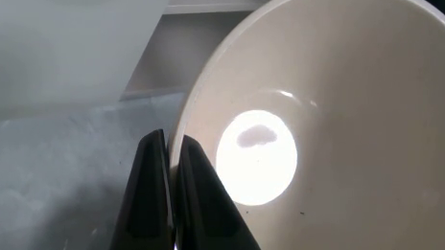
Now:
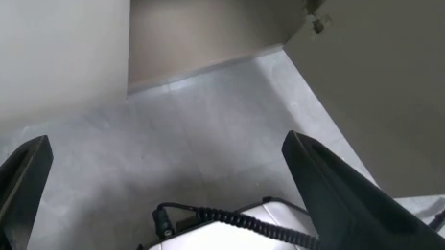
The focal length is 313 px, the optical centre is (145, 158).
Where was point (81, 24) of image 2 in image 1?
[110, 36]
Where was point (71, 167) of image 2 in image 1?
[50, 163]
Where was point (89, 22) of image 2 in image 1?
[117, 36]
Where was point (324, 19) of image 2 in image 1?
hidden
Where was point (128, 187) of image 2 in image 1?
[103, 189]
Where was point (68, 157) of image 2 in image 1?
[49, 154]
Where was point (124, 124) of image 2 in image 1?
[106, 128]
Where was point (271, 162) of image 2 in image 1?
hidden
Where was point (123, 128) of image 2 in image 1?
[104, 133]
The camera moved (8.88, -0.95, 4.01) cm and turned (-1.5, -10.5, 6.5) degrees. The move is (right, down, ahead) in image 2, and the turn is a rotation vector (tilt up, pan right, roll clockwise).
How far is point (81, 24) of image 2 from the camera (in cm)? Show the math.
Same point in image 1: (110, 36)
Lens distortion: small
With the camera's turn undone = (110, 36) rotated by (1.5, 10.5, -6.5) degrees = (153, 29)
Shift in x = 153 - 81 = 72 px
Pixels from centre = 153 - 145 = 8 px
Depth = (focal length * move right - pixels from centre * move ahead) / shift = (313 * 8.88 - 8 * 4.01) / 72 = (2779.44 - 32.08) / 72 = 2747.36 / 72 = 38.2 cm
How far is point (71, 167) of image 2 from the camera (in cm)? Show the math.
Same point in image 1: (50, 163)
Lens distortion: small
With the camera's turn undone = (50, 163) rotated by (1.5, 10.5, -6.5) degrees = (111, 162)
Shift in x = 111 - 71 = 40 px
Pixels from centre = 111 - 145 = -34 px
Depth = (focal length * move right - pixels from centre * move ahead) / shift = (313 * 8.88 - (-34) * 4.01) / 40 = (2779.44 - (-136.34)) / 40 = 2915.78 / 40 = 72.9 cm
